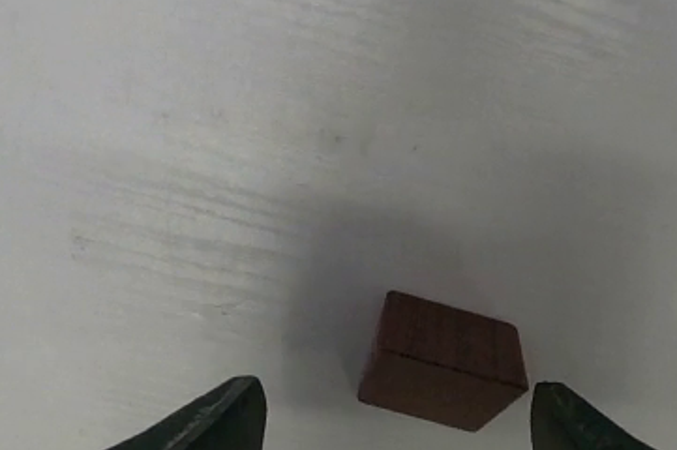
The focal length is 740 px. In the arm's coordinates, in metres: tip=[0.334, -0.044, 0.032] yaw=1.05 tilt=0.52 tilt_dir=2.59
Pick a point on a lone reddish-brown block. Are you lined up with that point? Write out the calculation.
Lone reddish-brown block: at (441, 362)
Where the gripper would land: (397, 387)
Offset right in the picture ≈ 0.009 m
Offset up in the picture ≈ 0.008 m
Picture right, in the arm's axes = (cos(yaw), sin(yaw)) = (cos(1.05), sin(1.05)) = (0.498, 0.867)
Picture up, in the arm's axes = (-sin(yaw), cos(yaw)) = (-0.867, 0.498)
Move = offset right × picture right + offset up × picture up = 0.009 × (0.498, 0.867) + 0.008 × (-0.867, 0.498) = (-0.002, 0.012) m
Target = tip + move = (0.334, -0.044) + (-0.002, 0.012) = (0.332, -0.032) m
Distance to move = √((-0.002)² + 0.012²) = 0.012 m
Lined up (within 0.02 m)? 0.012 < 0.02, so yes
